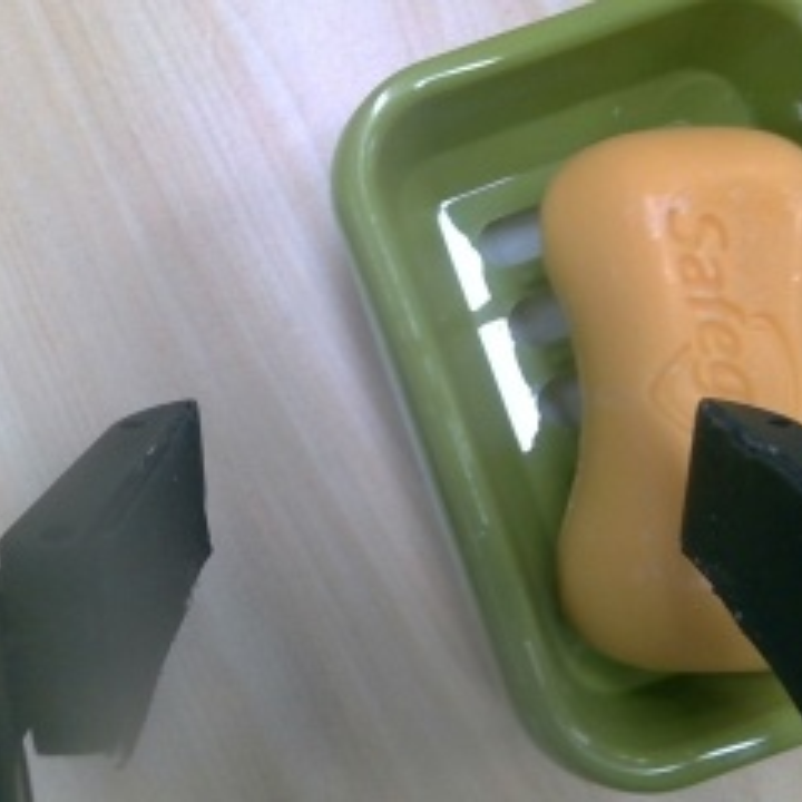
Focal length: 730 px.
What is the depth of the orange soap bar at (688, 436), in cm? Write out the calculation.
Real size ≈ 9.1 cm
Edges: (688, 128), (688, 670)
Size in pixels = 670 - 128 = 542 px
Depth = focal length * real size / size in pixels = 730 * 9.1 / 542 = 12.3 cm
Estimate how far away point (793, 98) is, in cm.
13.3
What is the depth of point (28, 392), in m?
0.16
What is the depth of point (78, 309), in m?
0.16
